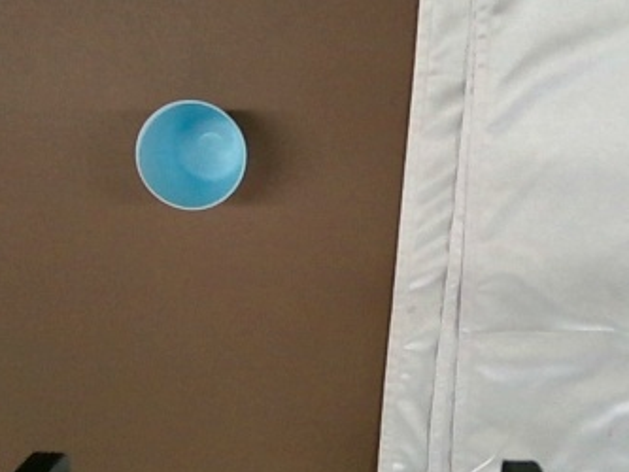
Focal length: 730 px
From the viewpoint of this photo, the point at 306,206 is 59.4 centimetres away.
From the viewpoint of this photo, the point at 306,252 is 60.1 centimetres away.
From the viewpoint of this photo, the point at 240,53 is 57.4 centimetres away.
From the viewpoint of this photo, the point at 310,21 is 56.8 centimetres away.
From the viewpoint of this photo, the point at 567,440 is 62.1 centimetres away.
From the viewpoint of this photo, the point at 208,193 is 55.9 centimetres away.
